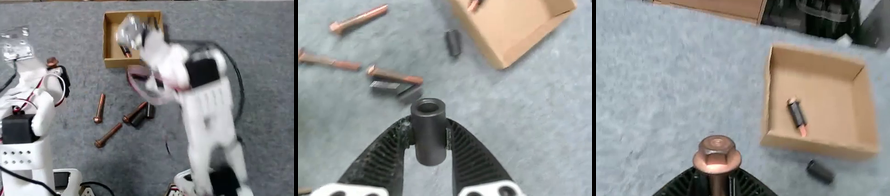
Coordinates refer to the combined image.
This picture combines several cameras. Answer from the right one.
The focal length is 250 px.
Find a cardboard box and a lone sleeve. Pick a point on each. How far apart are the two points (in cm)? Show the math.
Cardboard box: at (814, 146), depth ≈ 32.5 cm
Lone sleeve: at (820, 171), depth ≈ 32.3 cm
Gap across the image ≈ 3.4 cm
Depth gap = 32.5 − 32.3 = 0.2 cm
Distance = √(gap across the image² + depth gap²) = √(3.4² + 0.2²) = 3.4 cm
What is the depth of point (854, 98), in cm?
38.3
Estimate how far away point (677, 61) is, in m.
0.413
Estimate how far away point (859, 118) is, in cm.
36.0
